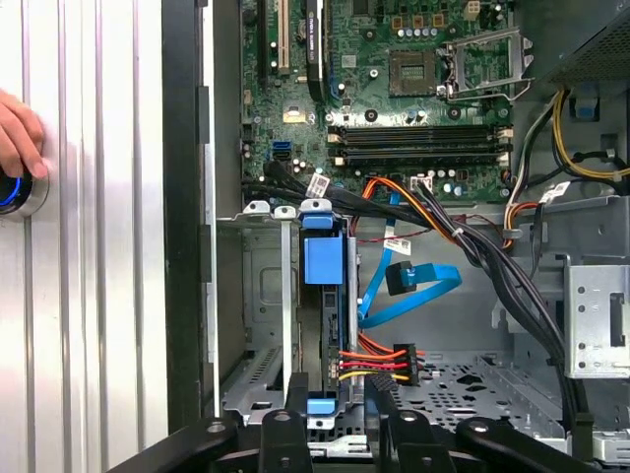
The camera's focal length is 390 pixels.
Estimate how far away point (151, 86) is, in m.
0.393
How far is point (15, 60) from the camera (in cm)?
40.2
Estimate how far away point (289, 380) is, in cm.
14.8
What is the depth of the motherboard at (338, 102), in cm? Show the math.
True size ≈ 24.1 cm
Edge pixels: (242, 102), (509, 102)
Size in the image = 509 − 242 = 267 px
Distance = focal length × true size ÷ size in the image = 390 × 24.1 ÷ 267 = 35.2 cm
